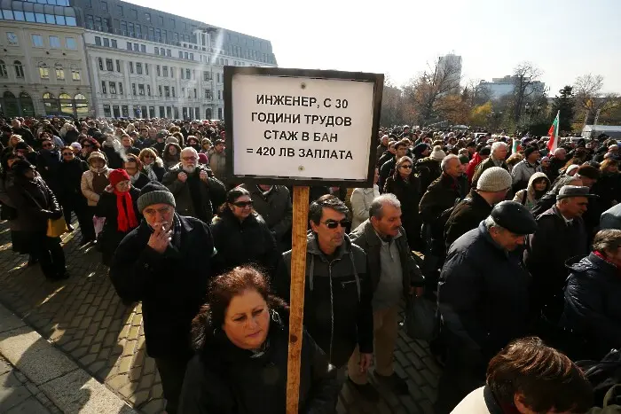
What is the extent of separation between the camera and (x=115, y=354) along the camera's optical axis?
3.82 m

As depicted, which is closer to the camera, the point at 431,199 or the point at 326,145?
the point at 326,145

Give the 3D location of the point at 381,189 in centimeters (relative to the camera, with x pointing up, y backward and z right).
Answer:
(43, -834, 172)

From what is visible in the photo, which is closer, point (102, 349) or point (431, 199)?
point (102, 349)

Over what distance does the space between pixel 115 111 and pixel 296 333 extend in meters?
72.2

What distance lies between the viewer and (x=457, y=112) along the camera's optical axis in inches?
1519

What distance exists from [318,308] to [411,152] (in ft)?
25.4

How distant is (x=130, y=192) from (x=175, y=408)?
2.81 metres

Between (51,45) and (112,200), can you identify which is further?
(51,45)

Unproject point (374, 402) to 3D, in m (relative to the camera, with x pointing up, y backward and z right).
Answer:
(-1.81, -3.16, 0.59)

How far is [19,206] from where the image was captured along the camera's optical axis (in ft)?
16.4

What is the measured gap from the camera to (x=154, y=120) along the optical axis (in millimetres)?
32375

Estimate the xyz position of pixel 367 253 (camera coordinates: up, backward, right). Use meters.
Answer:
(-0.41, -2.99, 0.50)

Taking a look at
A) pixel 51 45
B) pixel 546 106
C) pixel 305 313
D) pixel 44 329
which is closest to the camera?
pixel 305 313

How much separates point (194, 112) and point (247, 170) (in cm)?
8448

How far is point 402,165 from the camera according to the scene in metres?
5.49

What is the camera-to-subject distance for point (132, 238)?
2.56 m

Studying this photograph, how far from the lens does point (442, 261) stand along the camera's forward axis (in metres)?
4.97

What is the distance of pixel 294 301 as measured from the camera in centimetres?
157

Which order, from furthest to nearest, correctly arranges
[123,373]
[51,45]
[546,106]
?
[51,45], [546,106], [123,373]

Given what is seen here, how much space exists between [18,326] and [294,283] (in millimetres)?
4603

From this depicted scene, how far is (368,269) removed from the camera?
2816 millimetres

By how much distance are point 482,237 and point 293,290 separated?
5.38 ft
